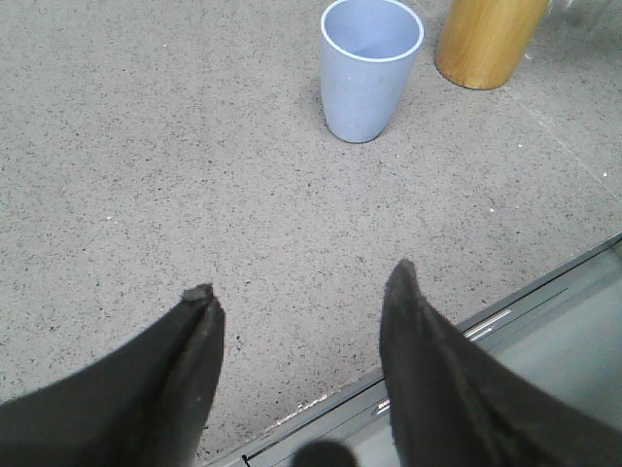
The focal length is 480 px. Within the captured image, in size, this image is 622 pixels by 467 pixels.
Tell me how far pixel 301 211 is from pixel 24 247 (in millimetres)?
215

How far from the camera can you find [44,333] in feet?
1.092

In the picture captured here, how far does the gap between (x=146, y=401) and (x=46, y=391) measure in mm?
14

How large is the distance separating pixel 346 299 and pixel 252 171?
141 millimetres

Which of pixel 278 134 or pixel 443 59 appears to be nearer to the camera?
pixel 278 134

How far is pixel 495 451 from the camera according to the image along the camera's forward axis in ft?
0.226

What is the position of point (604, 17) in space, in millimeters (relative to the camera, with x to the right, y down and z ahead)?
(341, -227, 560)

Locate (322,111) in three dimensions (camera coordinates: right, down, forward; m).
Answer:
(0.010, -0.097, 0.459)

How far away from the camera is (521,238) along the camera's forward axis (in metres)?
0.391

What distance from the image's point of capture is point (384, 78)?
0.357 metres

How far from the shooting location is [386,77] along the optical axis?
1.169 ft

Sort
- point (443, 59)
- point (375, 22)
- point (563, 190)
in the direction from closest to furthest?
point (375, 22), point (563, 190), point (443, 59)

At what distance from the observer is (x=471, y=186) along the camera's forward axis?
0.418 m

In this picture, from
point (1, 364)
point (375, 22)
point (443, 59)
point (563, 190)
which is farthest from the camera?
point (443, 59)

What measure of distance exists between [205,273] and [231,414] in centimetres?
10.3

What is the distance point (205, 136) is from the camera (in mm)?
436

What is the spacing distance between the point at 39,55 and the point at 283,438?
0.433m

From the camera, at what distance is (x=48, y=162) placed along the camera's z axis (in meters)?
0.411

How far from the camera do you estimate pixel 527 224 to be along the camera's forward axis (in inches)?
15.71

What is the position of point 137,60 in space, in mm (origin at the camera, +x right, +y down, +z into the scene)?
(-176, -153, 486)

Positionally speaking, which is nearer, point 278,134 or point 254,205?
point 254,205

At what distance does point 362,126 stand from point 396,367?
0.322m

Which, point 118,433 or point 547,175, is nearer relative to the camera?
point 118,433
